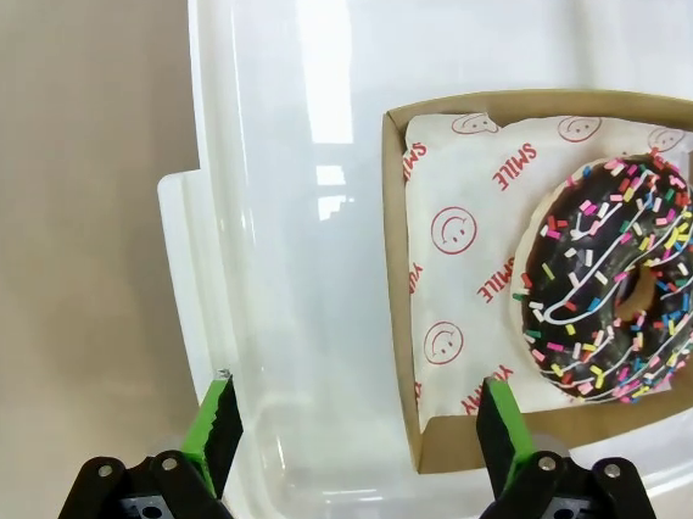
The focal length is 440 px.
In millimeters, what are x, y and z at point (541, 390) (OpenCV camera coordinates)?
(83, 55, 170)

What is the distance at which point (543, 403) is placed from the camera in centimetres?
17.0

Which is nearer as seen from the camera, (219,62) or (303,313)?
(219,62)

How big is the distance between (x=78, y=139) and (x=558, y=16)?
207 millimetres

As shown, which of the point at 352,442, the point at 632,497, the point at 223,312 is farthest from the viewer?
the point at 352,442

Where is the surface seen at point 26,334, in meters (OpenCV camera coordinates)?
(-0.168, 0.039, 0.186)

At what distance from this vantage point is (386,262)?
163 mm

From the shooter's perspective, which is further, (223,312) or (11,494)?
(11,494)

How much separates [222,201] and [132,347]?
0.089 m

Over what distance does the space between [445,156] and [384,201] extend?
0.028 m

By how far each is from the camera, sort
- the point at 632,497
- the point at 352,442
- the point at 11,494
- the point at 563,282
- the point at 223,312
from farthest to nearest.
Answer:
the point at 11,494 > the point at 352,442 > the point at 223,312 > the point at 563,282 > the point at 632,497

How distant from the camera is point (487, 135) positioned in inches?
5.88

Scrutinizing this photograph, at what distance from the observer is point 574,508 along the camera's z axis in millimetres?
86

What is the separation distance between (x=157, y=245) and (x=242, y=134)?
61mm

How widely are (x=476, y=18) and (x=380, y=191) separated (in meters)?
0.077

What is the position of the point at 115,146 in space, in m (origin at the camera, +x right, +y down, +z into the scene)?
(-0.097, -0.048, 0.165)

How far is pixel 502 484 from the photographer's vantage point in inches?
4.22

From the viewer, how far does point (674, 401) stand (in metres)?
0.152

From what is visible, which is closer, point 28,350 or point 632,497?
point 632,497

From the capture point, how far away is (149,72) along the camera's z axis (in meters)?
0.158

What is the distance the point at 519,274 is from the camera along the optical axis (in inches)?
5.74

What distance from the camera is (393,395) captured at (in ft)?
0.579

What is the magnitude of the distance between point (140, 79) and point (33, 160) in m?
0.067
